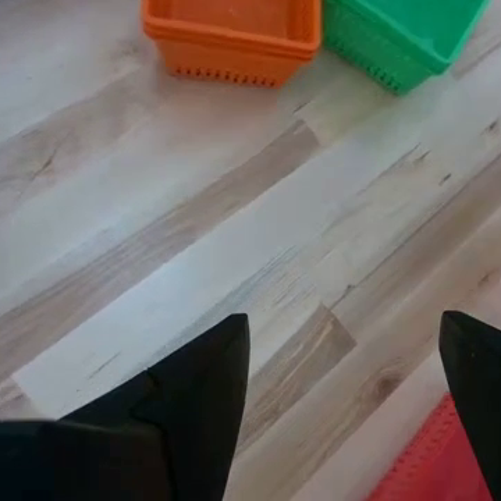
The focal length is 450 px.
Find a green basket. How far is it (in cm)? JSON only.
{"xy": [402, 36], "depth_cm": 32.2}
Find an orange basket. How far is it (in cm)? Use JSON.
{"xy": [233, 41], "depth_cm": 28.4}
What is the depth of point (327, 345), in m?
0.32
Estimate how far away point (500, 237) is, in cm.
38.5
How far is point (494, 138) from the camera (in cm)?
40.9
